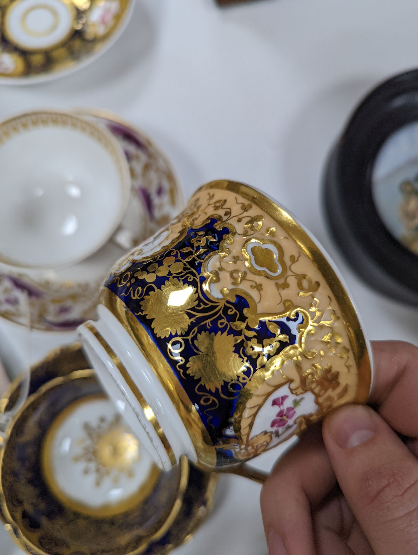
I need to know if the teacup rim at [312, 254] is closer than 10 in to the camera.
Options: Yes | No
Yes
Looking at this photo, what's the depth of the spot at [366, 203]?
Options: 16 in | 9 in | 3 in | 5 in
9 in
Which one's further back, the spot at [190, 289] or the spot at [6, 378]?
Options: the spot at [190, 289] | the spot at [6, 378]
the spot at [6, 378]
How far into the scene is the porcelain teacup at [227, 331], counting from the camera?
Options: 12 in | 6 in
6 in
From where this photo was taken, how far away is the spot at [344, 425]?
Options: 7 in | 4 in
7 in
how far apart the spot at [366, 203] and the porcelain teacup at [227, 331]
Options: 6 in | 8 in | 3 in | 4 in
4 in
